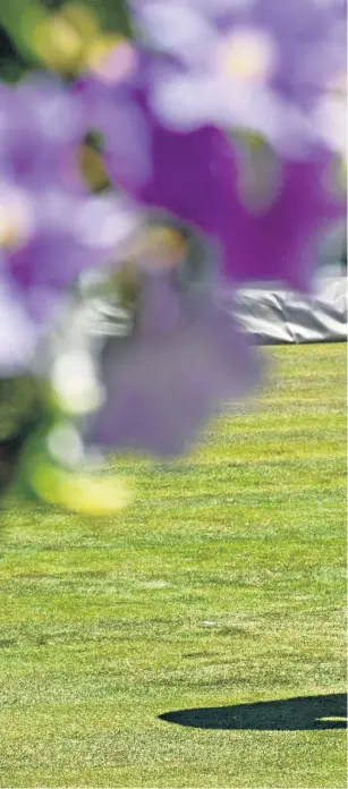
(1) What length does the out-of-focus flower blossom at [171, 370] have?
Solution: It comes to about 4.5 centimeters.
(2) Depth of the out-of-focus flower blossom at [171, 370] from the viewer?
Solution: That's 67.1 centimeters.
